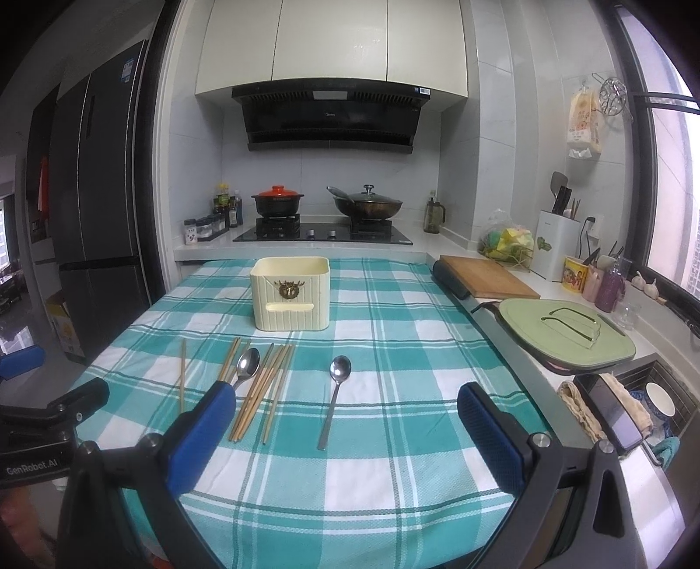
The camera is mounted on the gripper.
**Measure the straight-line distance from point (356, 496) to point (511, 247). Use centimeters. Tell me briefly.**
The direct distance between point (356, 496) and point (511, 247) works out to 95.5 centimetres.

**More than 80 centimetres between the camera and point (252, 152)?**
yes

**Which sits further from the lens, point (218, 93) or point (356, 496)? Tell me briefly.**
Measured from the camera, the farther of point (356, 496) and point (218, 93) is point (218, 93).

**Give me the direct distance from point (252, 152) to point (202, 490). Use centimeters. Tell me briefly.**
Between point (252, 152) and point (202, 490), the distance is 156.1 centimetres.

**How far from the camera would you say point (502, 324) is? Use centimeters. Tell me briefly.**
Point (502, 324) is at a depth of 47.1 centimetres.

**From this vantage point, how far off is point (202, 490)? Use centimeters. Tell me briefly.**
Along the camera's viewing axis, point (202, 490) is 21.9 centimetres out.

